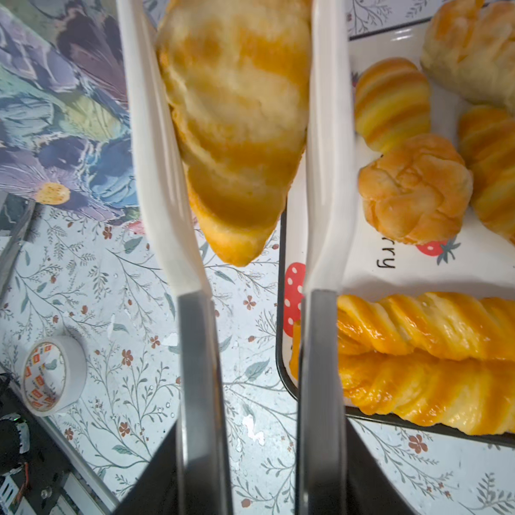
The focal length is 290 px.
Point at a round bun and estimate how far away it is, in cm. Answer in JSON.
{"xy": [413, 191], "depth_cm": 23.7}
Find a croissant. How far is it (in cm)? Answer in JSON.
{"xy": [237, 125], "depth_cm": 9.0}
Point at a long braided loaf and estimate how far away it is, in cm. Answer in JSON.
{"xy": [479, 365], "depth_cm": 21.6}
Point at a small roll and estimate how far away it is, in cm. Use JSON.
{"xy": [391, 104], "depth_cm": 25.3}
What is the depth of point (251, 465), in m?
0.291
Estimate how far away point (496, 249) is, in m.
0.247
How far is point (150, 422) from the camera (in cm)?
33.8
